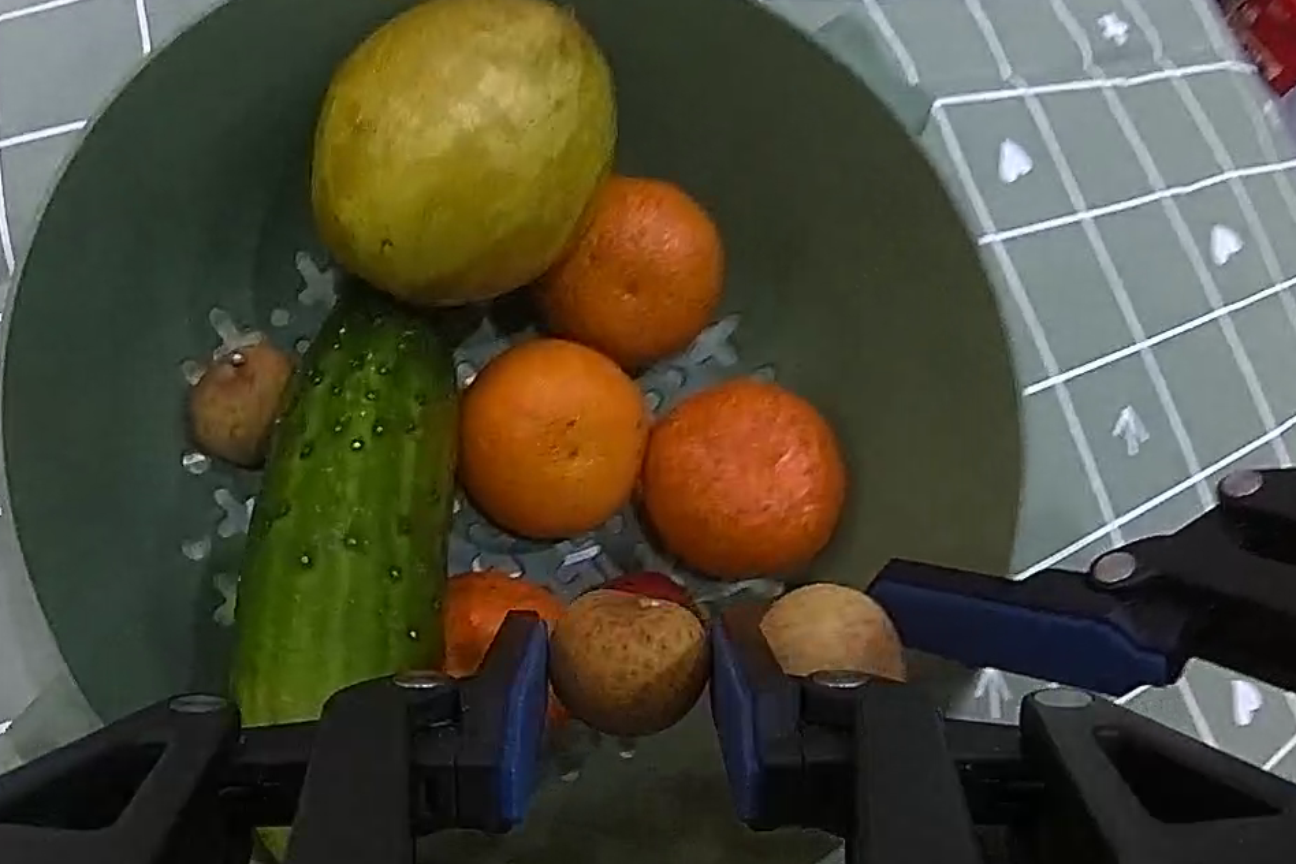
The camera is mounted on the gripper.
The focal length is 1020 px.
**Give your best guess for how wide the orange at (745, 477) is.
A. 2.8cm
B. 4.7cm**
B. 4.7cm

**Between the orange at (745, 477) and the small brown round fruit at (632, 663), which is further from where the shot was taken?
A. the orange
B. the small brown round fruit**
A. the orange

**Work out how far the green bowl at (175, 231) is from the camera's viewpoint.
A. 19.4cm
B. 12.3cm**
A. 19.4cm

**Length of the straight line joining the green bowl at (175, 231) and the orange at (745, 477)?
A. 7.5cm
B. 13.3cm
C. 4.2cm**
B. 13.3cm

